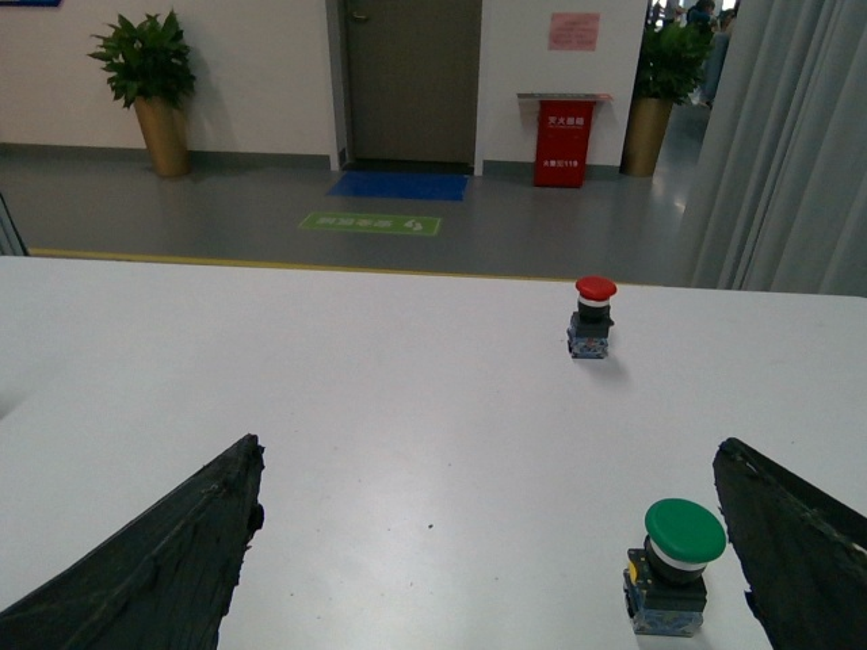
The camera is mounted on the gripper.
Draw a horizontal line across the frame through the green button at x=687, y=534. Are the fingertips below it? Nope.
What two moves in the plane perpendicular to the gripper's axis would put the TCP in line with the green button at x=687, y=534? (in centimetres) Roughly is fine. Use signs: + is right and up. [11, -14]
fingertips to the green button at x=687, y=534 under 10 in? Yep.
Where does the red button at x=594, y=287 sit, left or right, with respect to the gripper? right
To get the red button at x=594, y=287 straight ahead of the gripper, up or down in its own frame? down
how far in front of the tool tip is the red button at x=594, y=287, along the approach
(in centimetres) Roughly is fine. 37
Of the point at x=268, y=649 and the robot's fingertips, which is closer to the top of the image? The robot's fingertips.
